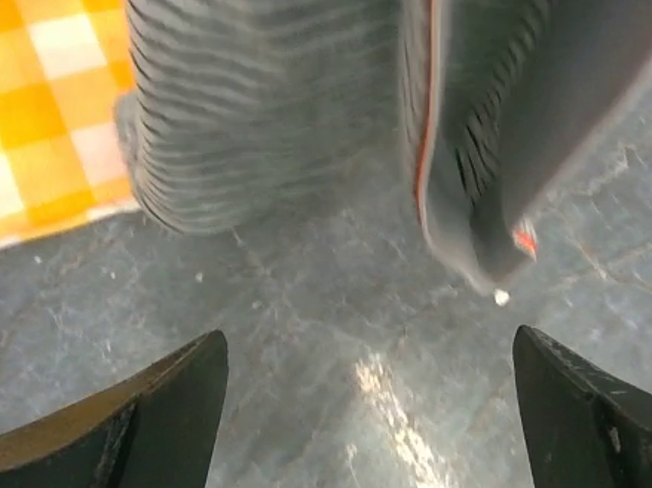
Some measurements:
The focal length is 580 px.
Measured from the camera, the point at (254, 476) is 23.1 centimetres away.
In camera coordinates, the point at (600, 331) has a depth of 26.8 centimetres.
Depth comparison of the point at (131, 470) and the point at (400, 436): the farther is the point at (400, 436).
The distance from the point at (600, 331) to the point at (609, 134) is 10.7 centimetres.
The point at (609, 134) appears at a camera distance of 29.9 centimetres.
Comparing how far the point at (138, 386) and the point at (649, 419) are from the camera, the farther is the point at (138, 386).
